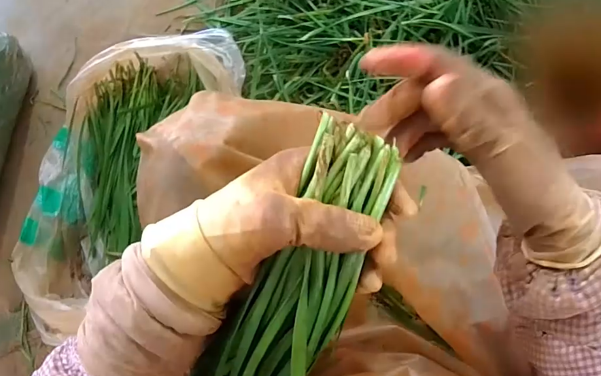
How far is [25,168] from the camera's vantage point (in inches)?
29.45

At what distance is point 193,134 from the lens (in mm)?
289

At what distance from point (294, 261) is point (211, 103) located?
156mm

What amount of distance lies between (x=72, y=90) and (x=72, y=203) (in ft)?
0.734

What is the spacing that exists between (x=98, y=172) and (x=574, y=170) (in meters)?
0.775

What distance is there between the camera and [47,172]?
2.238 ft

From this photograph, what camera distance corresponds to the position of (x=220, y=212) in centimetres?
20.8

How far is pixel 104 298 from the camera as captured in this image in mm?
213

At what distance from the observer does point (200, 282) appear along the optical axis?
21.7 cm

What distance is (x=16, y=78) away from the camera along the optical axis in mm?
698

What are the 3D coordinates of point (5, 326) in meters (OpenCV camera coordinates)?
(-0.681, 0.294, 0.698)

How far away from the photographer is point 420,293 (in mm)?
311

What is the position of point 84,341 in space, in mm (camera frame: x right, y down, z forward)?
(-141, 96, 219)

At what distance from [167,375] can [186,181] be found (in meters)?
0.138

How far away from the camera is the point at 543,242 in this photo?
0.712 feet

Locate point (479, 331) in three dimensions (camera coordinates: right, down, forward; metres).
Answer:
(0.172, 0.130, 0.337)

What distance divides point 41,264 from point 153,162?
1.733 ft

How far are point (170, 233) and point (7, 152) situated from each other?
834mm
